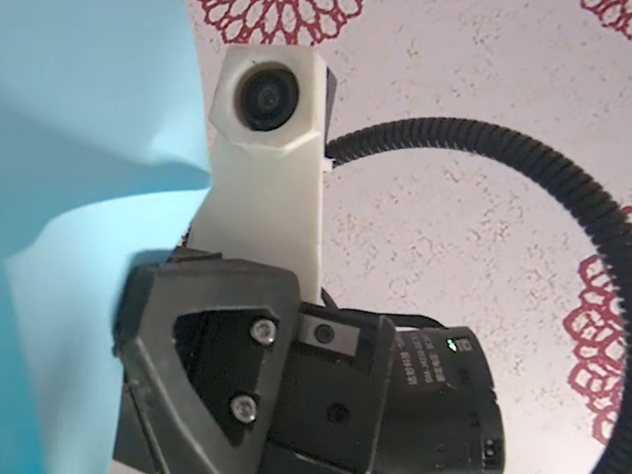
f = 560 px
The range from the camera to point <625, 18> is 29.0 in.
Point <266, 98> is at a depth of 7.8 in.
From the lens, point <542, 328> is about 29.4 in away.
